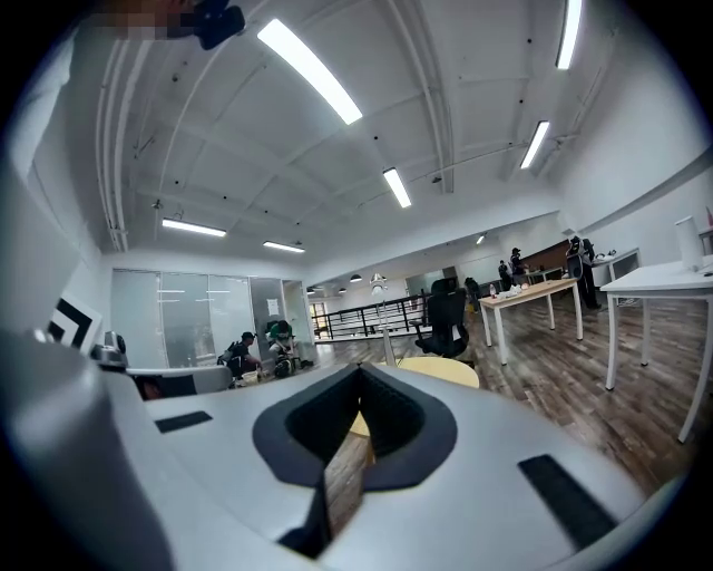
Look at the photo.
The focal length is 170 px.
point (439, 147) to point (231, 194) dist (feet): 14.0
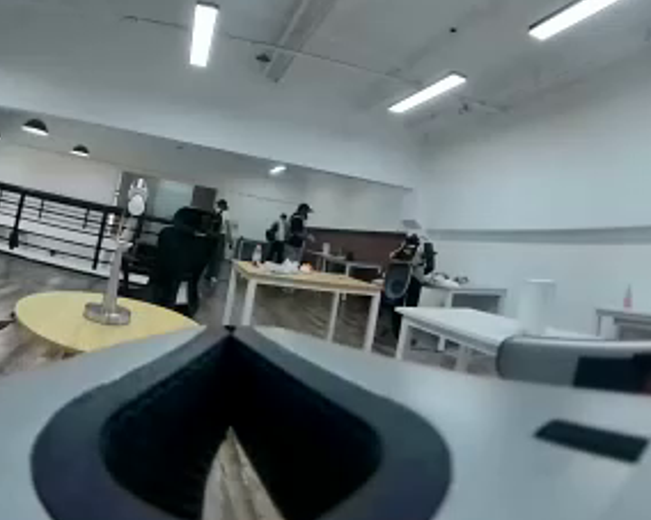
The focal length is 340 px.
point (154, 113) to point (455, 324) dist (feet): 14.6
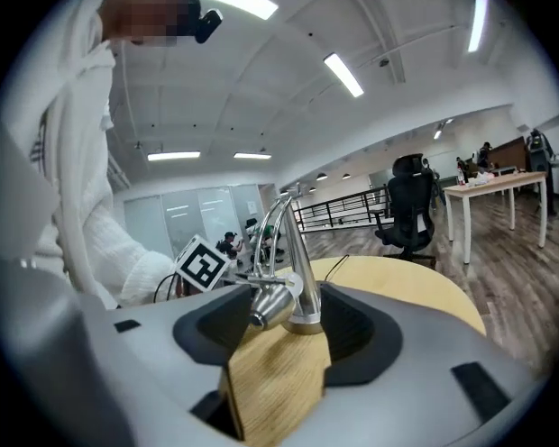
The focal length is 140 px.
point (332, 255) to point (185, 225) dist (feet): 13.0
